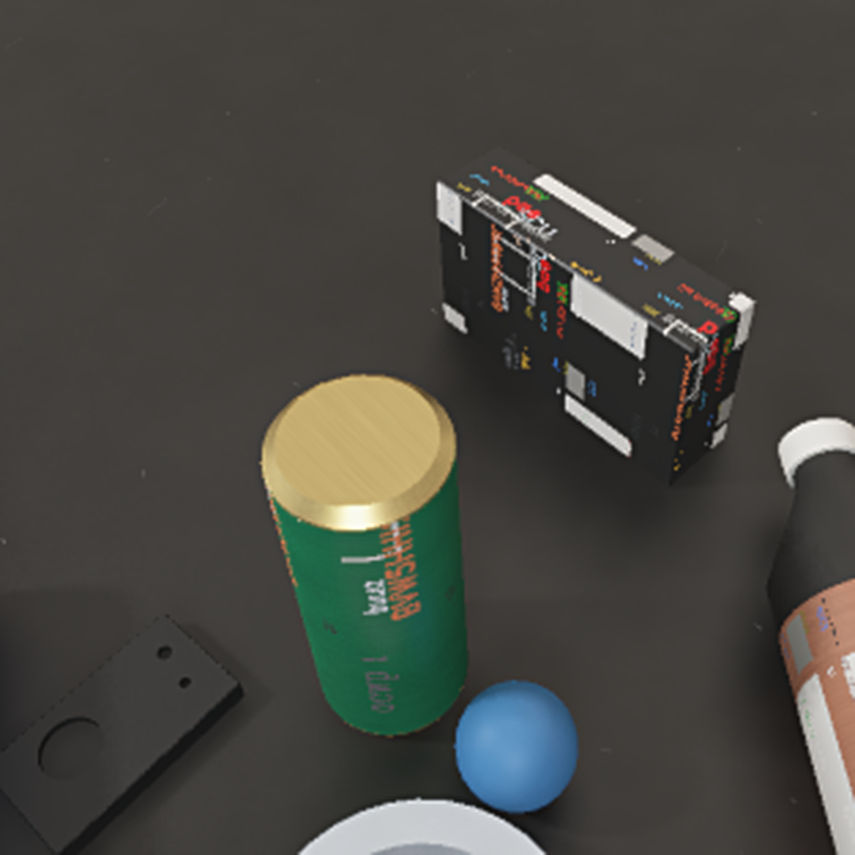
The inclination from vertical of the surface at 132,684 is 90°.
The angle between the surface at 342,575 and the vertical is 0°.
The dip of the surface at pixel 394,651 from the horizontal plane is 90°.
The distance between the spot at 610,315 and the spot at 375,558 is 6.2 in.
